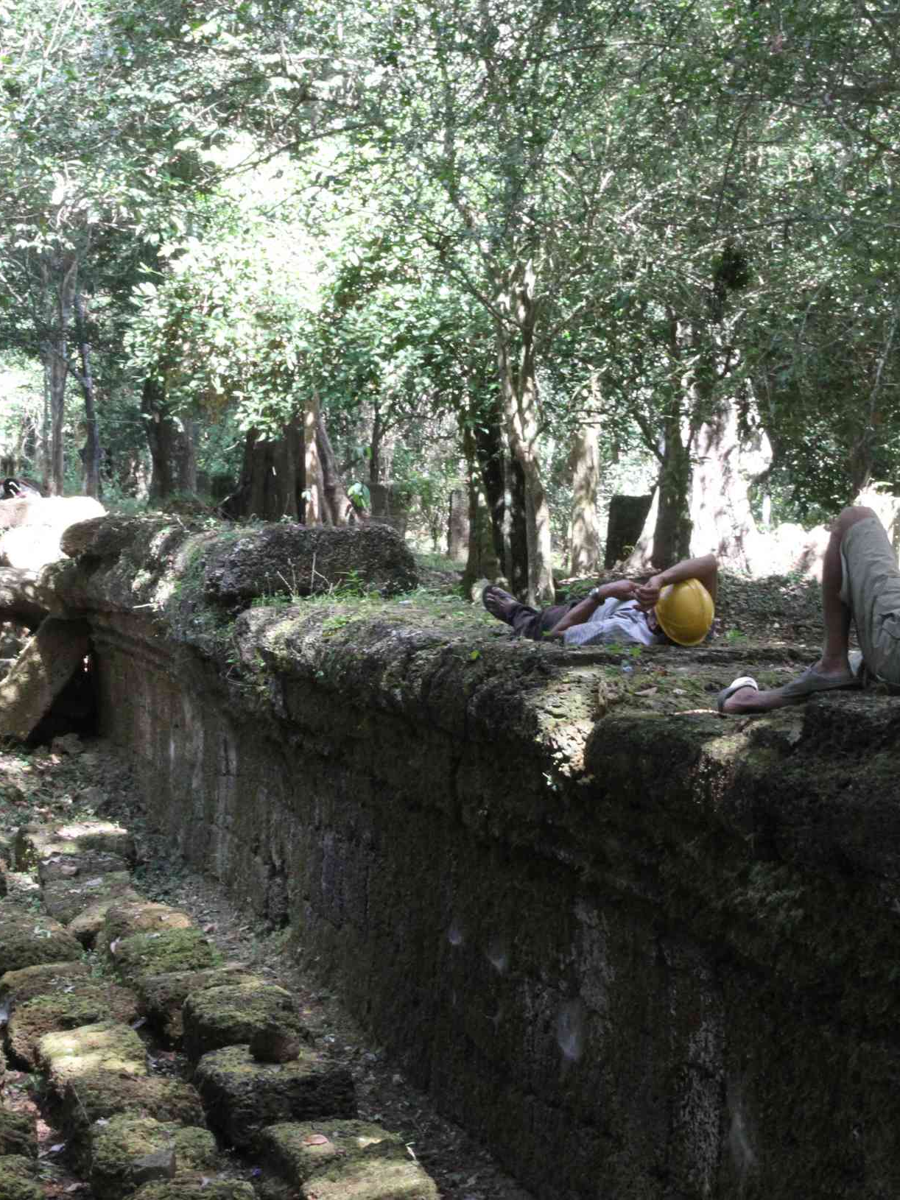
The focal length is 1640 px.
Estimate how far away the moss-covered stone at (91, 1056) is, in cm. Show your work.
Edges: (36, 1056), (145, 1047)
Actual span ≈ 35.1 cm
Apparent span = √((145 − 36)² + (1056 − 1047)²) = 109 px
Distance = focal length × actual span / apparent span = 1640 × 35.1 / 109 = 528.1 cm
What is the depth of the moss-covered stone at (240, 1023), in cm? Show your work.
Edges: (181, 1033), (295, 1005)
Actual span ≈ 39.3 cm
Apparent span = √((295 − 181)² + (1033 − 1005)²) = 117 px
Distance = focal length × actual span / apparent span = 1640 × 39.3 / 117 = 550.9 cm
